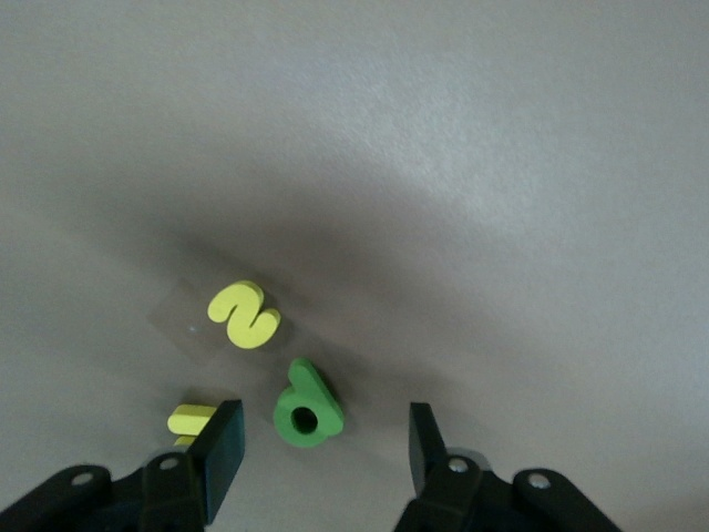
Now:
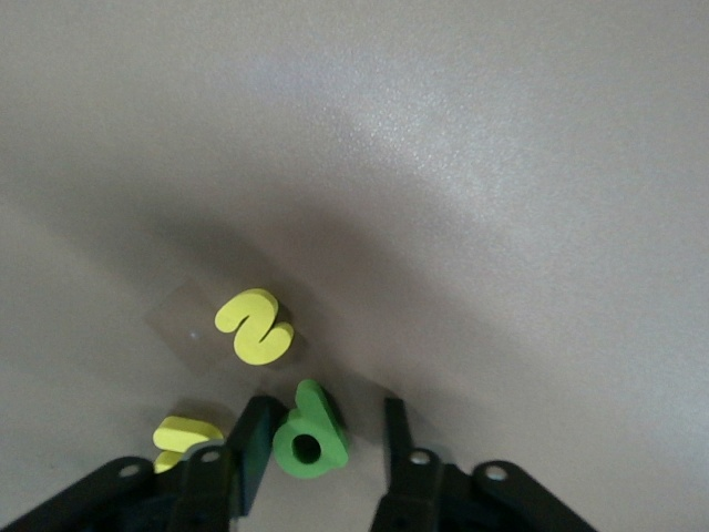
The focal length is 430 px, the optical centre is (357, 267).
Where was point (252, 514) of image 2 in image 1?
[263, 486]
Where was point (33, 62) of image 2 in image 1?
[24, 100]
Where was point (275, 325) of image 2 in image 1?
[261, 311]
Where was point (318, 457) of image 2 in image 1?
[315, 427]
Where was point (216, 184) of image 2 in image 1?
[196, 190]
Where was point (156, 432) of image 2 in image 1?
[170, 419]
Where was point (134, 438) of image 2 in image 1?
[149, 424]
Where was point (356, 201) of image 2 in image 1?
[322, 192]
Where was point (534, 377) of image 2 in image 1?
[505, 336]
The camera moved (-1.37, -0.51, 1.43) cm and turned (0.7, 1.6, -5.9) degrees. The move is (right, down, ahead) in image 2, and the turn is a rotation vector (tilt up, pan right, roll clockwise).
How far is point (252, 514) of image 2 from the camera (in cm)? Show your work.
Match in image 1: (263, 486)
Lens distortion: small
Corrected for the turn = (263, 486) rotated by (-0.7, -1.6, 5.9) degrees = (227, 483)
Disparity in y = 483 - 514 = -31 px
Pixels from centre = 483 - 267 = 216 px
Depth = (focal length × move down - pixels from centre × move ahead) / disparity = (430 × (-0.51) - 216 × 1.43) / (-31) = (-219.3 - 308.88) / (-31) = -528.18 / (-31) = 17.0 cm
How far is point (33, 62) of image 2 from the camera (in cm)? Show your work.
Match in image 1: (24, 100)
Lens distortion: small
Corrected for the turn = (24, 100) rotated by (-0.7, -1.6, 5.9) degrees = (25, 68)
Disparity in x = 25 - 33 = -8 px, too small to triangulate
Depth ≈ 13.3 cm
